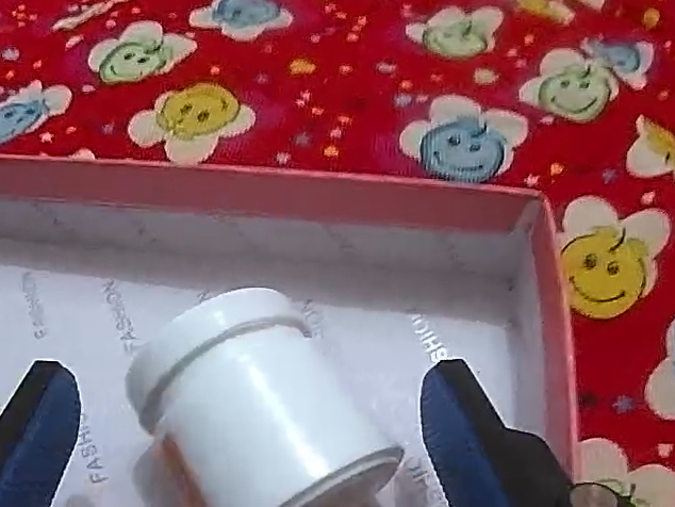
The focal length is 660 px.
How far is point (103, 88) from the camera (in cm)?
23.1
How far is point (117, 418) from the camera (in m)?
0.15
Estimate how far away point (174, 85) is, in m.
0.23
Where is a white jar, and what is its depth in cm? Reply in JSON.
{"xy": [261, 436], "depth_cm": 10.9}
